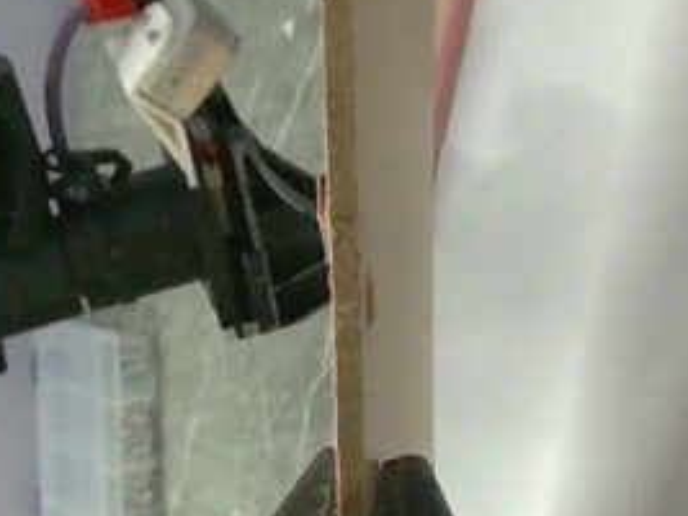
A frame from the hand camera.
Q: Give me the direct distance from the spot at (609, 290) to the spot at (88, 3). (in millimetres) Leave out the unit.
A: 249
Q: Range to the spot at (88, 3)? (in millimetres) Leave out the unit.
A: 477
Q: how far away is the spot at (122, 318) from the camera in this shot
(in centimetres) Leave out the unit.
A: 88.7
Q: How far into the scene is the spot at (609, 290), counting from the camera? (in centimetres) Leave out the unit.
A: 47.7
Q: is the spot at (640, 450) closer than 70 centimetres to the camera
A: Yes.
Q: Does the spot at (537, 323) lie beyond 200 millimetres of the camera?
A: Yes.
